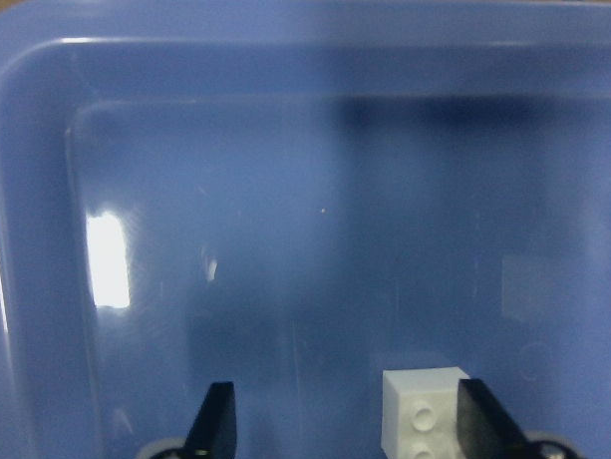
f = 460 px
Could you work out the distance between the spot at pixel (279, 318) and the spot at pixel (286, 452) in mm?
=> 55 mm
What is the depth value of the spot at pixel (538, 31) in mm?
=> 145 mm
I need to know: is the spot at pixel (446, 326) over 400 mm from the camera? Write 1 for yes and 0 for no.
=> 0
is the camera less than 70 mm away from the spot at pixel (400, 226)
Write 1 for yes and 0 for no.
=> 0
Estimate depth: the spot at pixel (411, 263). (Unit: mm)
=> 181 mm
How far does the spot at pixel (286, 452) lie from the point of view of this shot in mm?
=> 182 mm
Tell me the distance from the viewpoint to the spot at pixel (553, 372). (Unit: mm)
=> 195 mm
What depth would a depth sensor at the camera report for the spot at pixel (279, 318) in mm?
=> 176 mm
